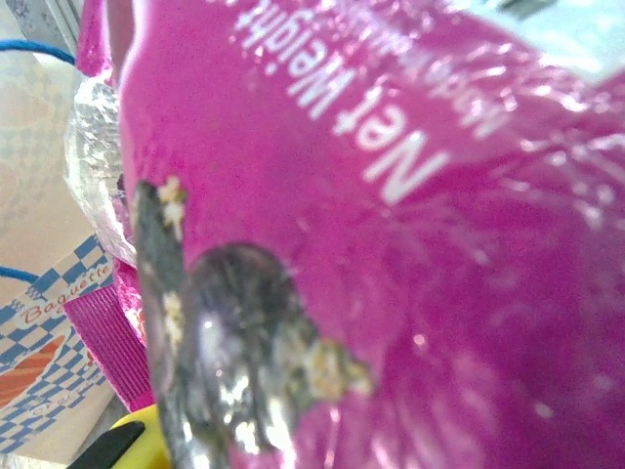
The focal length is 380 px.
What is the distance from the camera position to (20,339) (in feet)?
0.654

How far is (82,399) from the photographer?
0.993ft

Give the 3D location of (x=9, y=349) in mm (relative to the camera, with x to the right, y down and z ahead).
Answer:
(-160, 60, 198)

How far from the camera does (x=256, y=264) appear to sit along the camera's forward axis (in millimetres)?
42

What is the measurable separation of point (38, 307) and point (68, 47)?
28.40 inches

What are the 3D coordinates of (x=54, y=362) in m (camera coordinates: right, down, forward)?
(-0.164, 0.080, 0.238)

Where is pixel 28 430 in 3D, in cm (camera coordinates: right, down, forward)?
(-20.5, 14.0, 27.1)

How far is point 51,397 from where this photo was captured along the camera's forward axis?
262 mm

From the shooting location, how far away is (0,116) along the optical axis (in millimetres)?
300

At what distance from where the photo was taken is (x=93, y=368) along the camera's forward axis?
0.285 meters

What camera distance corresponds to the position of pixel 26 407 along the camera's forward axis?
249mm

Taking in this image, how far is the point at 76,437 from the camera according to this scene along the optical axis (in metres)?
0.342

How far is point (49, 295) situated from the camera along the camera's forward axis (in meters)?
0.197
